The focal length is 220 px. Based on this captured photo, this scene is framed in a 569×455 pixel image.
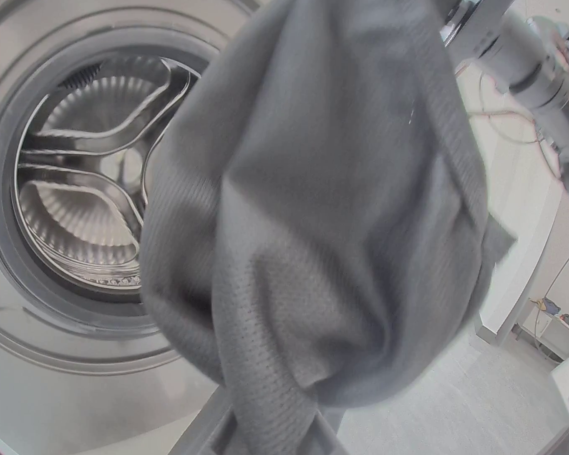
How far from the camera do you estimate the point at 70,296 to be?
0.532 ft

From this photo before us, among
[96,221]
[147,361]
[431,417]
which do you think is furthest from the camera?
[431,417]

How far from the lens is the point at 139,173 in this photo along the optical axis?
391 mm

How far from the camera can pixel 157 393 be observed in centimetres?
24.8

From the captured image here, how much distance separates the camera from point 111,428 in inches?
7.55

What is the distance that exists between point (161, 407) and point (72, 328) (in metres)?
0.243

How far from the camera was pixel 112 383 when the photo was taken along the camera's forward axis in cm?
18.5

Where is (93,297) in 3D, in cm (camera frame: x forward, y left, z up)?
(20.0, 23.6, -7.8)

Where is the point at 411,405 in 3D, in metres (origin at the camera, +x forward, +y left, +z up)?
(0.523, -0.450, -0.576)

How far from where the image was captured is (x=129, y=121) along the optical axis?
13.58 inches

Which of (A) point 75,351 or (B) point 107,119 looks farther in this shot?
(B) point 107,119

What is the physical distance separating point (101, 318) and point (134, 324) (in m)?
0.041

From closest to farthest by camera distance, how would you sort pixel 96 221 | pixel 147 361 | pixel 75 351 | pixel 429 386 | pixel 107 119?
1. pixel 75 351
2. pixel 147 361
3. pixel 107 119
4. pixel 96 221
5. pixel 429 386

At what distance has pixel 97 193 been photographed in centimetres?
34.4

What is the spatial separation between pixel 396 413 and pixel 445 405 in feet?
0.881

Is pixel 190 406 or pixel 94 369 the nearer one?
pixel 94 369

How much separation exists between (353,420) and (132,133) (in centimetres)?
86.8

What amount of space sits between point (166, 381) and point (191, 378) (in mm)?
50

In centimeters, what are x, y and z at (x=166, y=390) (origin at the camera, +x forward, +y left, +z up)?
(26.0, 19.2, -26.1)

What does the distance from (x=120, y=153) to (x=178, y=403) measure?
1.625 feet

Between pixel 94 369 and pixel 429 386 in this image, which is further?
pixel 429 386

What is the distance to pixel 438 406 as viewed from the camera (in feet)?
1.732

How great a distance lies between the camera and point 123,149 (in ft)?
1.147
